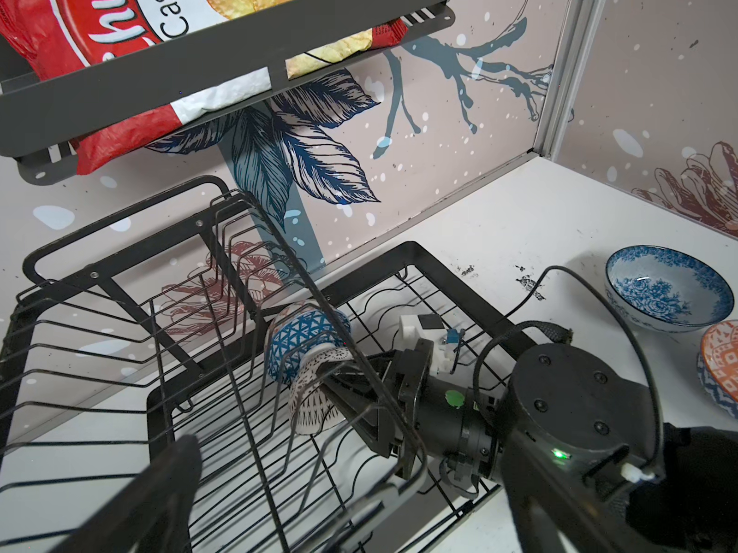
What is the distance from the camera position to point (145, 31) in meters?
0.200

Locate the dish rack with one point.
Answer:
(98,335)

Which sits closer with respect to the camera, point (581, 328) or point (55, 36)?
point (55, 36)

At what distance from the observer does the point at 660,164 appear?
592 mm

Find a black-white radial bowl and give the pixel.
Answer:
(314,397)

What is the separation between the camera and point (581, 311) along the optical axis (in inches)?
17.74

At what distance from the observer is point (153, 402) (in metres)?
0.366

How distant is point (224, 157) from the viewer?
0.408 m

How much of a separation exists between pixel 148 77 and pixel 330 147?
1.019 ft

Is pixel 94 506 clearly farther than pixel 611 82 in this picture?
No

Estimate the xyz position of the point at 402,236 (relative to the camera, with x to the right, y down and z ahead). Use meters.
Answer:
(0.062, -0.072, 0.593)

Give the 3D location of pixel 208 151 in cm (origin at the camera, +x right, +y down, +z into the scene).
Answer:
(-21.3, -15.5, 39.3)

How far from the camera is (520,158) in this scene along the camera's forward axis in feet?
2.348

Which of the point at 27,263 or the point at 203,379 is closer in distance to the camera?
the point at 27,263

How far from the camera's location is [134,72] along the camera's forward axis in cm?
18.7

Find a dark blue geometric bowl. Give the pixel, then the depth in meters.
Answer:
(299,340), 0.347 meters

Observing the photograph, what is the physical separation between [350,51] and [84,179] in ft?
1.085

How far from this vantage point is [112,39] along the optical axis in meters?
0.195

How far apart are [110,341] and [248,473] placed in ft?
0.987

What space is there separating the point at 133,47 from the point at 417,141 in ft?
1.485
